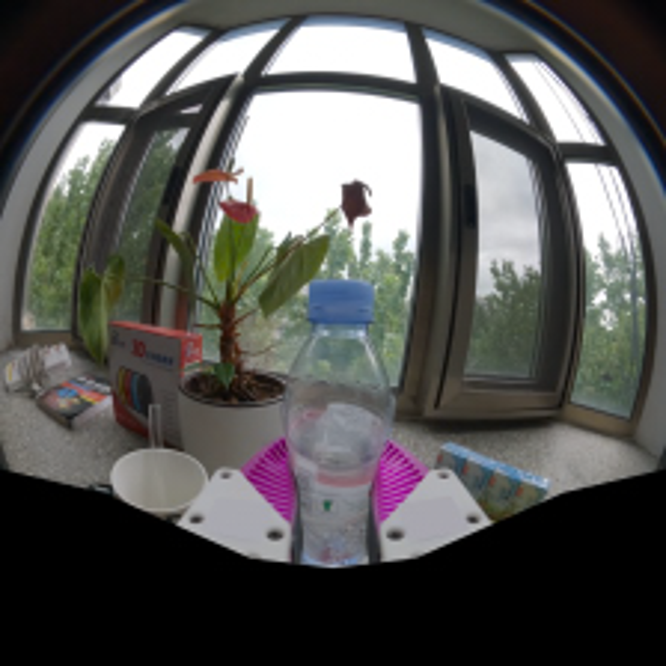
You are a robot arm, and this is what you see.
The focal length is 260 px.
Camera distance of the spot at pixel 144,376 (cm)? No need to be exact. Answer in a sentence.
Answer:
In camera coordinates, the spot at pixel 144,376 has a depth of 36 centimetres.
Camera-to-spot at pixel 298,114 range (cm)? No need to be exact. Answer in a sentence.
Answer:
Looking through the camera, the spot at pixel 298,114 is about 65 centimetres away.
What distance separates the spot at pixel 346,150 from the camera (cm)? No need to be exact. Answer in a sentence.
Answer:
From the viewpoint of this photo, the spot at pixel 346,150 is 66 centimetres away.
Estimate how far from the lens the spot at pixel 248,411 is. (in cm) No need to be exact. Answer in a sentence.
Answer:
The spot at pixel 248,411 sits 29 centimetres from the camera.
